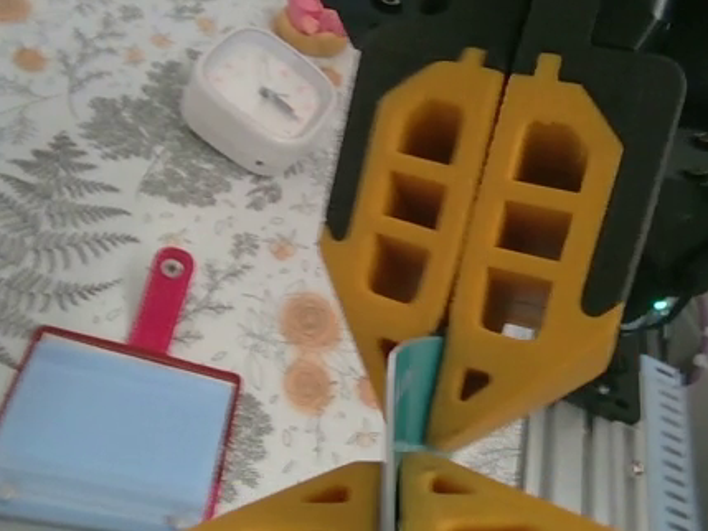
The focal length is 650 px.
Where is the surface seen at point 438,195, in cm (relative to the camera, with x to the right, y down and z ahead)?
(1.4, -1.2, 10.8)

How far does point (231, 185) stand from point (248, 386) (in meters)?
0.14

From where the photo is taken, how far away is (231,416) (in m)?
0.34

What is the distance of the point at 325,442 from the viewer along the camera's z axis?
0.35 m

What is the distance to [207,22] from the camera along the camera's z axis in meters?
0.51

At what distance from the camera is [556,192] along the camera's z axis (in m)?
0.10

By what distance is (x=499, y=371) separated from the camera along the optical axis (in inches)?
4.04

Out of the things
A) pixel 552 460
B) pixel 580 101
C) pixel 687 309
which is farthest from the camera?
pixel 687 309

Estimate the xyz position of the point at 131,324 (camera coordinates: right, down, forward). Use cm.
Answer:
(-11.7, 3.1, 34.8)

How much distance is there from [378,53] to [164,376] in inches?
10.18

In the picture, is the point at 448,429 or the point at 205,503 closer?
the point at 448,429

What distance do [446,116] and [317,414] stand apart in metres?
0.27

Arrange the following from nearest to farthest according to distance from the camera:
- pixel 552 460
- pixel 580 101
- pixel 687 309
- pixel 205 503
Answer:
pixel 580 101, pixel 205 503, pixel 552 460, pixel 687 309

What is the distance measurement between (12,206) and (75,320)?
0.257 ft

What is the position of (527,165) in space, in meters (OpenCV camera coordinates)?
(0.029, -0.016, 0.106)

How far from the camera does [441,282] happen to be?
0.346 ft

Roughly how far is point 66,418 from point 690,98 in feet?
0.94

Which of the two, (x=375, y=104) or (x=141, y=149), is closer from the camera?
(x=375, y=104)

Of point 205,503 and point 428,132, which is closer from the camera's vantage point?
point 428,132

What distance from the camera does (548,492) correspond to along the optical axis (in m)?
0.39

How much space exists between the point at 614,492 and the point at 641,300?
0.411ft

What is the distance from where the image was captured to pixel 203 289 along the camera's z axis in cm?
37.6

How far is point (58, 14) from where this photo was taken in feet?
1.50
